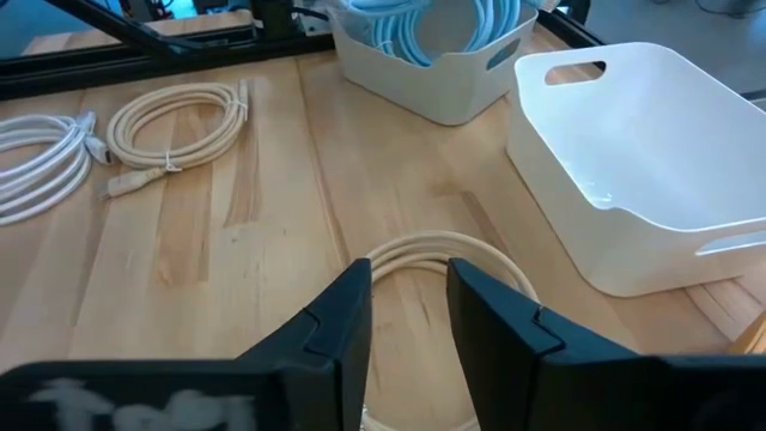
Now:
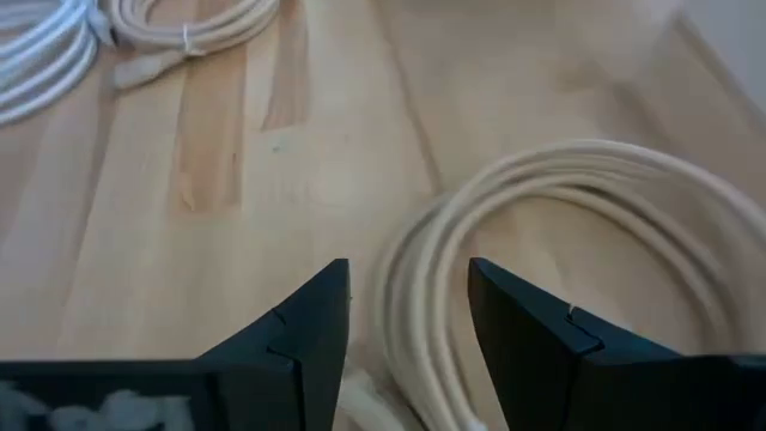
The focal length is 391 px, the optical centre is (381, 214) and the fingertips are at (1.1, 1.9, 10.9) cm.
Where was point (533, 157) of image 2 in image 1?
[411, 240]
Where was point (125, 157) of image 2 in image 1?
[115, 247]
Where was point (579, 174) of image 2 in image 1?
[437, 252]
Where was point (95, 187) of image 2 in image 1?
[90, 269]
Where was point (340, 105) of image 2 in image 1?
[282, 208]
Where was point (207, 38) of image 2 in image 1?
[183, 159]
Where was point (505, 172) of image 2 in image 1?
[393, 249]
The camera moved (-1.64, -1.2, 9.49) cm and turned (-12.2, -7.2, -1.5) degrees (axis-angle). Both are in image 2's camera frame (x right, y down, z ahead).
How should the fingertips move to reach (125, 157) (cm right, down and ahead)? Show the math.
Same point in image 1: (115, 247)
Lens distortion: small
Corrected for the turn = (115, 247) rotated by (12.2, 7.2, 1.5) degrees = (181, 158)
Shift in x = 181 − 125 = 56 px
Pixels from centre = 181 − 381 = -200 px
Depth = (focal length × move right − pixels from centre × move ahead) / shift = (391 × (-1.64) − (-200) × 9.49) / 56 = (-641.24 − (-1898)) / 56 = 1256.76 / 56 = 22.4 cm
Right of the camera ≈ -14.8 cm
Down from the camera ≈ -3.3 cm
Offset = (right, down, depth) − fingertips = (-14.8, -3.3, 22.4) − (1.1, 1.9, 10.9) = (-15.9, -5.2, 11.5) cm
Would closing now pinch that exact spot? no
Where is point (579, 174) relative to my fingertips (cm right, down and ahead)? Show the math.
Same point in image 1: (437, 252)
Lens distortion: small
Corrected for the turn = (437, 252) rotated by (12.2, 7.2, 1.5) degrees = (489, 170)
Shift in x = 489 − 579 = -90 px
Pixels from centre = 489 − 381 = 108 px
Depth = (focal length × move right − pixels from centre × move ahead) / shift = (391 × (-1.64) − 108 × 9.49) / (-90) = (-641.24 − 1024.92) / (-90) = -1666.16 / (-90) = 18.5 cm
Right of the camera = (x − centre x) × depth / focal length = (579 − 381) × 18.5 / 391 = 9.4 cm
Down from the camera = (y − centre y) × depth / focal length = (174 − 214) × 18.5 / 391 = -1.9 cm
Offset = (right, down, depth) − fingertips = (9.4, -1.9, 18.5) − (1.1, 1.9, 10.9) = (8.3, -3.8, 7.6) cm
Would closing now pinch that exact spot? no
